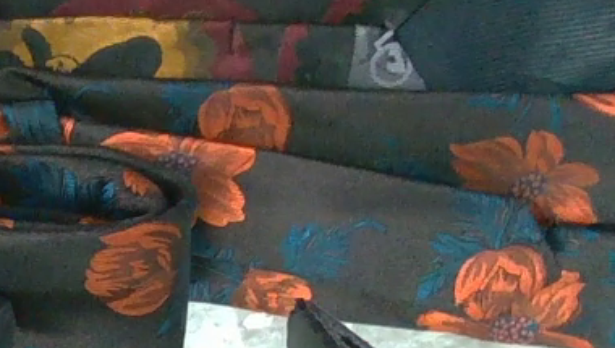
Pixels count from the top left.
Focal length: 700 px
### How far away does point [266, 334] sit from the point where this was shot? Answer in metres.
Maybe 0.211 m.

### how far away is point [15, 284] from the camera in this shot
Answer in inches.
That's 5.2 in.

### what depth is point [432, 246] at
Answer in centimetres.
The camera is 18.5 cm from point [432, 246].

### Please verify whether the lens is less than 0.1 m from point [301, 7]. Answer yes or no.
no

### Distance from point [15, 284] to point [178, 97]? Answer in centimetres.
Approximately 6.1 cm.

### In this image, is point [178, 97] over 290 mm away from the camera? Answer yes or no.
no

